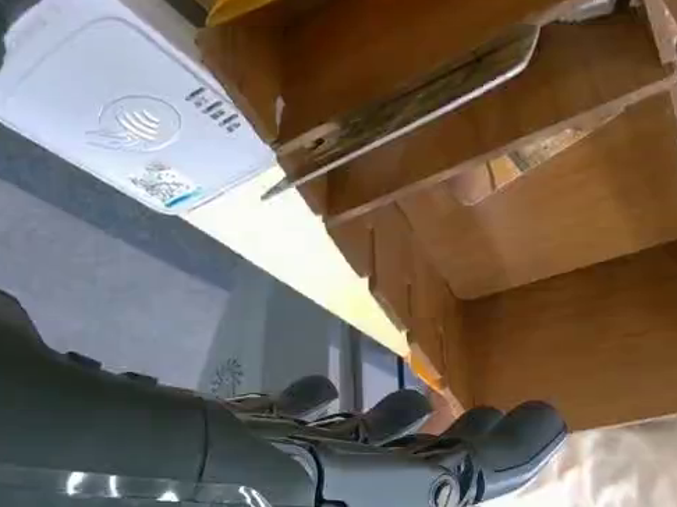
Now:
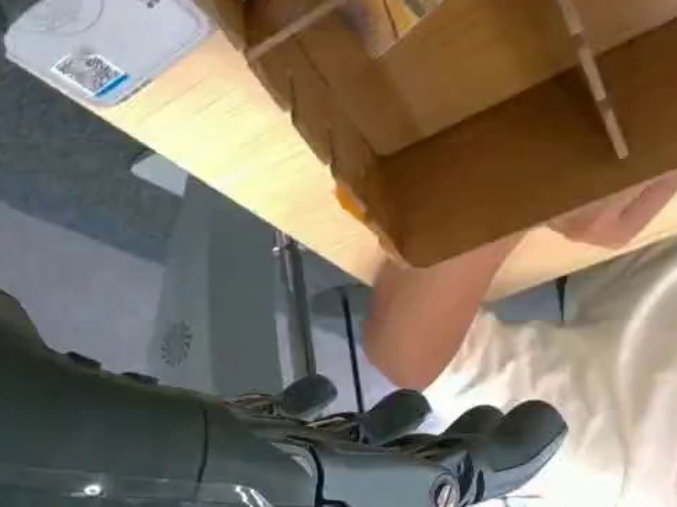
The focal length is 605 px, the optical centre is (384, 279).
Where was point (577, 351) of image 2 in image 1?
[644, 459]
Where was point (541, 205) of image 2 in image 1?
[643, 400]
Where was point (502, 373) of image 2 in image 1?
[561, 482]
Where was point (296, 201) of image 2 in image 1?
[362, 296]
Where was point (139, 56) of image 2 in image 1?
[215, 174]
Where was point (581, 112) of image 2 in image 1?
out of view
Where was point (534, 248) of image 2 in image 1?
hidden
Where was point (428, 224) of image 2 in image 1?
[507, 392]
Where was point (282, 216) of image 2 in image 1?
[350, 314]
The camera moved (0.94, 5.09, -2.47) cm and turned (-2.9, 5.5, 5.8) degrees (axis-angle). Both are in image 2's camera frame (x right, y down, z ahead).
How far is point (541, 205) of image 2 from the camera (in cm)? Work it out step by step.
Match in image 1: (643, 400)
Lens distortion: small
With the camera's turn undone = (643, 400) rotated by (2.9, -5.5, -5.8) degrees = (584, 342)
Shift in y = 342 − 205 = 137 px
Pixels from centre = 342 − 279 = 63 px
Depth = (focal length × move down − pixels from centre × move ahead) ÷ shift = (605 × 5.09 − 63 × (-2.47)) ÷ 137 = (3079.45 − (-155.61)) ÷ 137 = 3235.06 ÷ 137 = 23.6 cm
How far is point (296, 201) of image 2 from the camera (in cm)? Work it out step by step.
Match in image 1: (362, 296)
Lens distortion: small
With the camera's turn undone = (362, 296) rotated by (2.9, -5.5, -5.8) degrees = (304, 271)
Shift in y = 271 − 201 = 70 px
Pixels from centre = 271 − 279 = -8 px
Depth = (focal length × move down − pixels from centre × move ahead) ÷ shift = (605 × 5.09 − (-8) × (-2.47)) ÷ 70 = (3079.45 − 19.76) ÷ 70 = 3059.69 ÷ 70 = 43.7 cm
